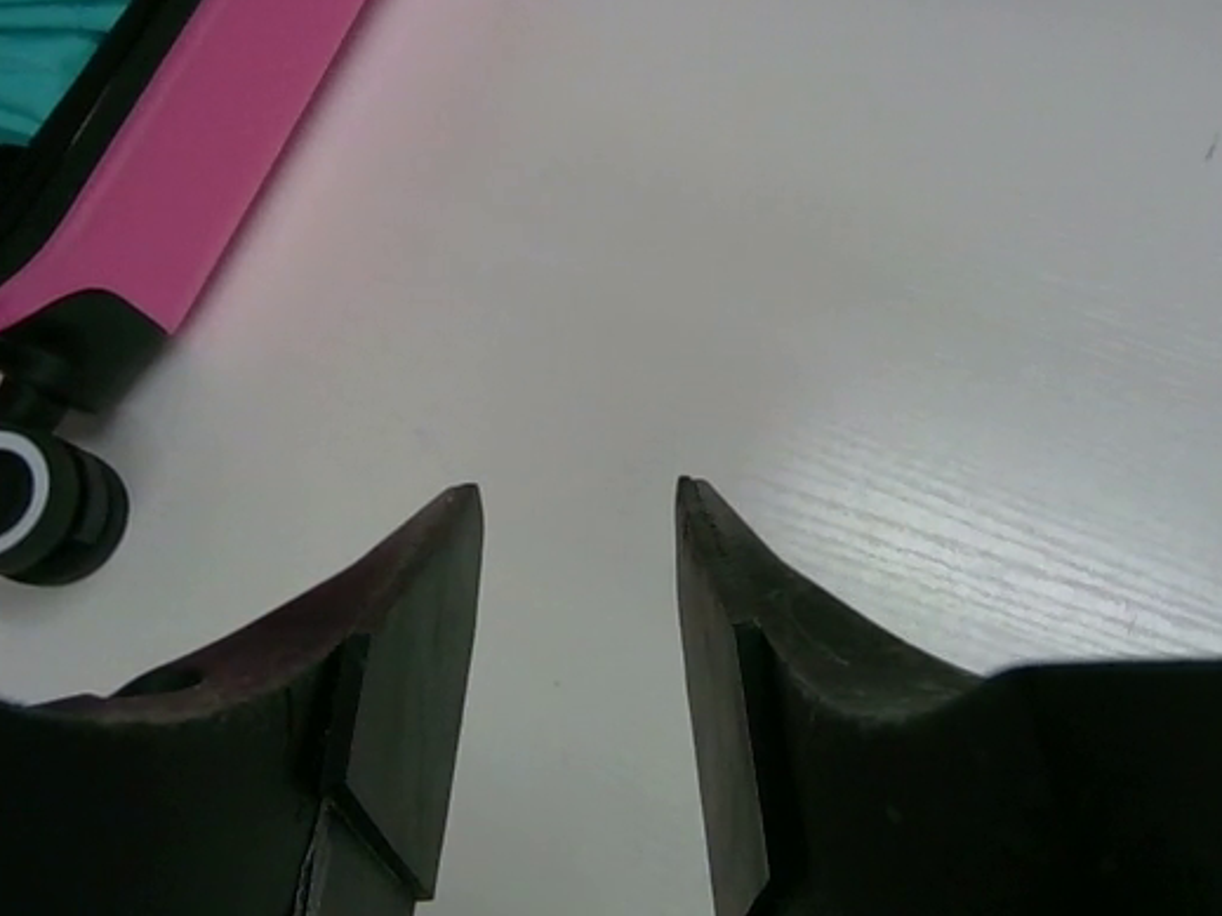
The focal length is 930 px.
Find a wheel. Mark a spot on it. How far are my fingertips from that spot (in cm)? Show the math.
Where the fingertips would meet: pixel (576, 501), depth ~ 14.9 cm
Wheel: pixel (10, 502), depth ~ 32.2 cm
Forward = object depth - fingertip depth = 32.2 - 14.9 = 17.3 cm
Right of the fingertips ~ -20.4 cm
Down from the fingertips ~ 2.3 cm
Straight-line distance = sqrt(forward**2 + right**2 + down**2) = sqrt(17.3**2 + (-20.4)**2 + 2.3**2) = 26.8 cm
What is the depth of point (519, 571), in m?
0.33
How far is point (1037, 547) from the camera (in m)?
0.31
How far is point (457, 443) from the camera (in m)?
0.35
